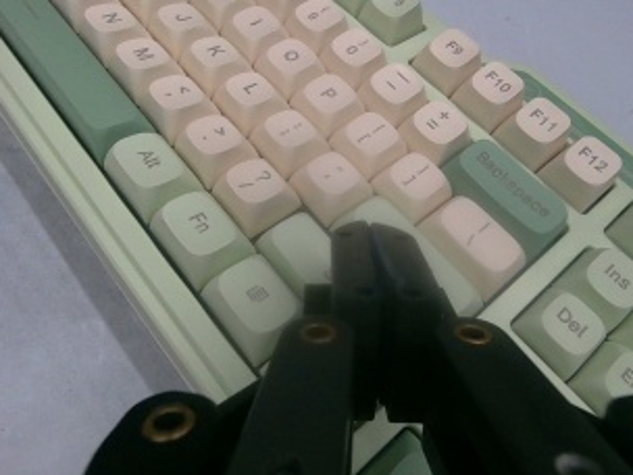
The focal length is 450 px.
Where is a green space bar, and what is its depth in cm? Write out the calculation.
Position in the image: (94, 107)
Opposite edges: (40, 84), (88, 48)
Apparent span = √((88 − 40)² + (84 − 48)²) = 60 px
Physical span ≈ 1.7 cm
Distance from the camera = focal length × physical span ÷ apparent span = 450 × 1.7 ÷ 60 = 12.8 cm
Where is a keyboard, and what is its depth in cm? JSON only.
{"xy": [234, 126], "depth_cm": 13.2}
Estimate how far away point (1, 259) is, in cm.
12.5
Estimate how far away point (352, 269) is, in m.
0.09
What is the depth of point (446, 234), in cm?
12.0
